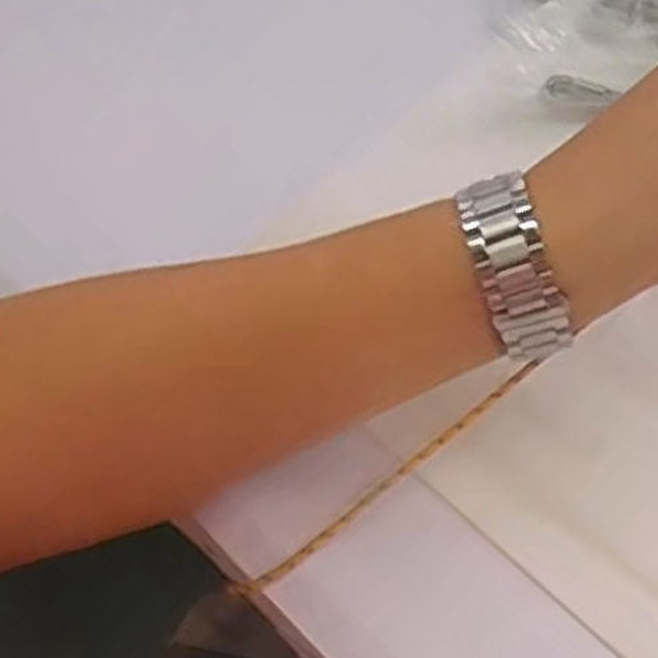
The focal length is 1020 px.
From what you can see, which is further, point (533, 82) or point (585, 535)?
point (533, 82)

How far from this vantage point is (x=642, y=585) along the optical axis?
34.8 cm

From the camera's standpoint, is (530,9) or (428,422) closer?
(428,422)

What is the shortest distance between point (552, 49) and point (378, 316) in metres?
0.193

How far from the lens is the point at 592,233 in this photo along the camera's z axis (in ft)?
0.939

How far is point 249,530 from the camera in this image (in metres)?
0.357

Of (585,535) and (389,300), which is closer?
(389,300)

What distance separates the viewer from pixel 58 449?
33.7 cm

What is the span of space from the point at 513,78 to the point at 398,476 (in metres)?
0.189

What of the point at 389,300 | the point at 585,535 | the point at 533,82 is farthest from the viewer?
the point at 533,82

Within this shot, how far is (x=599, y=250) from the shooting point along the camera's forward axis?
0.949ft

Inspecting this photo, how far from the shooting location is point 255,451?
1.149 feet

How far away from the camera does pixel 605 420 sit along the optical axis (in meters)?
0.372

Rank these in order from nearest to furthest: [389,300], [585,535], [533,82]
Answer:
[389,300] → [585,535] → [533,82]

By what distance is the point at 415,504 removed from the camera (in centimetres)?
36.1

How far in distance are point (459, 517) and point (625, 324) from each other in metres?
0.099

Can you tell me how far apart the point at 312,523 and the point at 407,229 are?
0.113m

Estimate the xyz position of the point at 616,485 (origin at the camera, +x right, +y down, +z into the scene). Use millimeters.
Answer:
(104, 56, 363)

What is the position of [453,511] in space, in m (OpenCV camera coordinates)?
(0.045, 0.065, 0.360)

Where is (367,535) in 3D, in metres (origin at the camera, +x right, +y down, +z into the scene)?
(0.014, 0.073, 0.360)

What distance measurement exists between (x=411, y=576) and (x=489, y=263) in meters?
0.125

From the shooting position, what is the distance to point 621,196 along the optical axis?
0.283 metres
